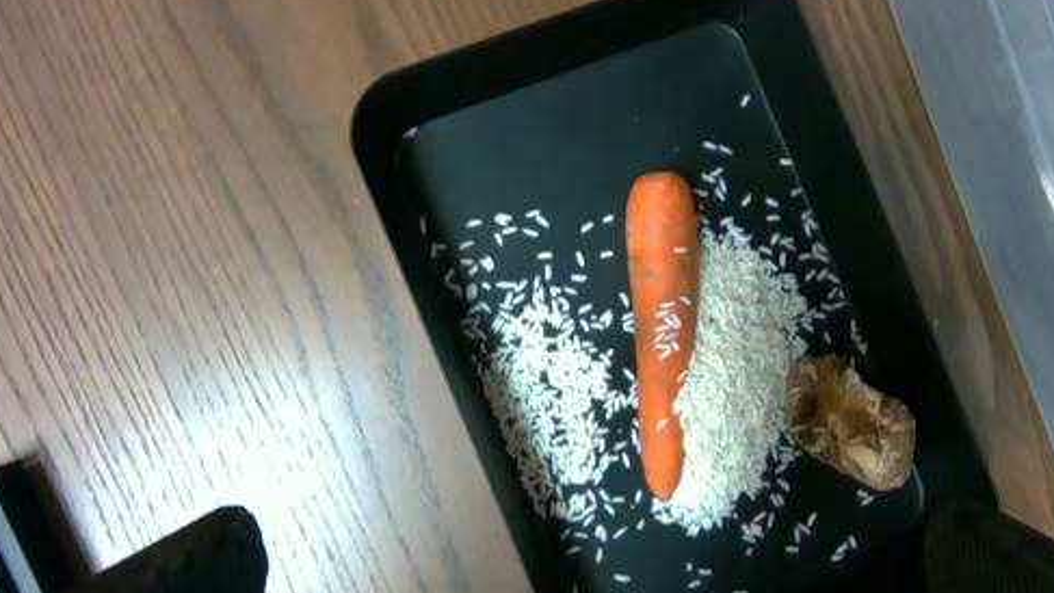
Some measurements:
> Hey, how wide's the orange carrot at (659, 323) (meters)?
The orange carrot at (659, 323): about 0.025 meters.
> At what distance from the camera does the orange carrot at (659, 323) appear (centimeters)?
About 28.7 centimeters.
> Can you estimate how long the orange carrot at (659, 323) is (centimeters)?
It's about 13.7 centimeters long.
